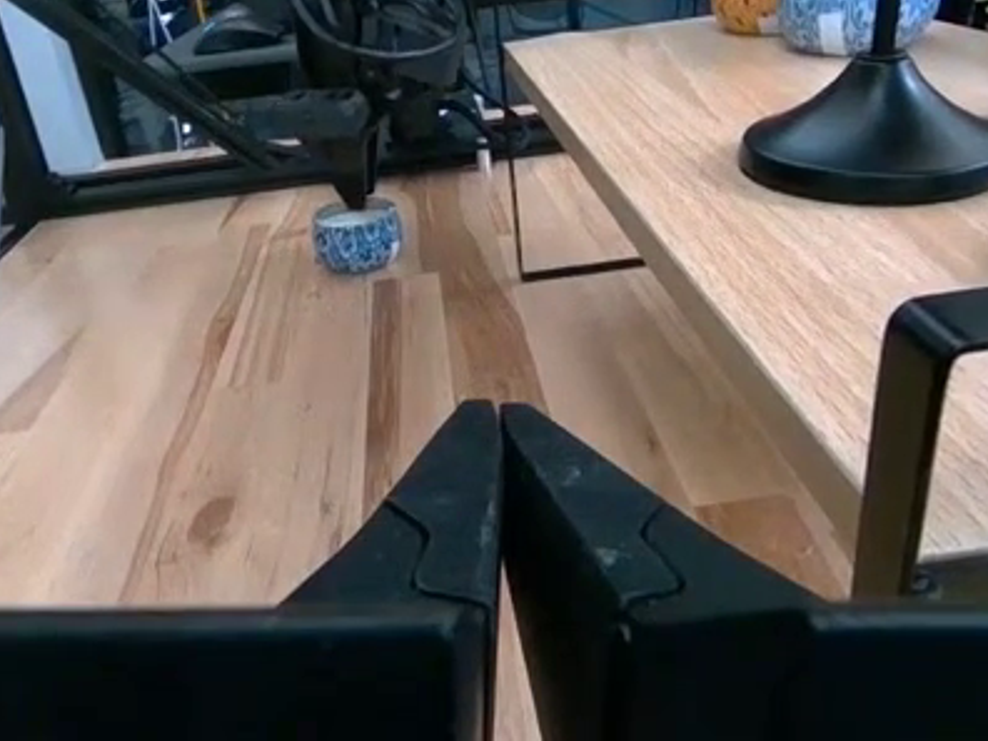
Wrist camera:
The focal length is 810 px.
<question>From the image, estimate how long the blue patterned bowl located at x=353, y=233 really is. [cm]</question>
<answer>roughly 5.9 cm</answer>
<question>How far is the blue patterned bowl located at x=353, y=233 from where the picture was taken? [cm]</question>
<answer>roughly 54.2 cm</answer>
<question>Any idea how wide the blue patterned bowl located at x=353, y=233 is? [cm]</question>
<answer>roughly 4.2 cm</answer>
